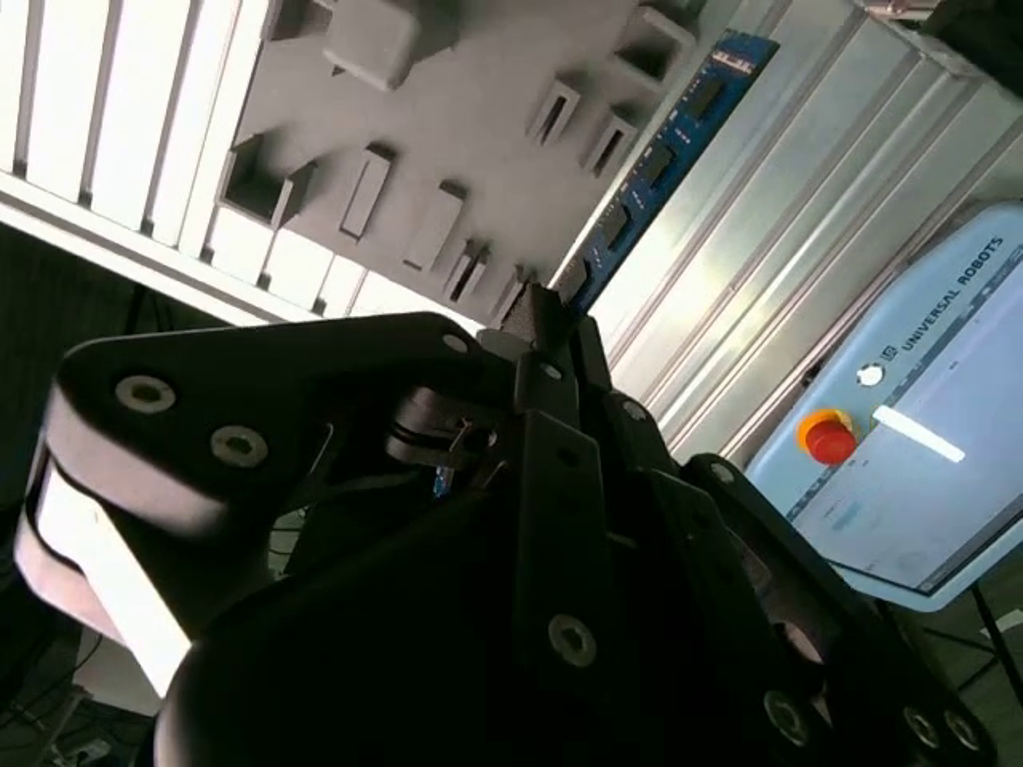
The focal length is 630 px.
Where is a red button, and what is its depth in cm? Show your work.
Position in the image: (828, 440)
Edges: (814, 426), (846, 459)
Apparent span = √((846 − 814)² + (459 − 426)²) = 46 px
True span ≈ 3.0 cm
Distance = focal length × true span ÷ apparent span = 630 × 3.0 ÷ 46 = 41.1 cm
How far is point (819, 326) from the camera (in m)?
0.427
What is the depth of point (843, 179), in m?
0.376
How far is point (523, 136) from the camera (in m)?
0.365
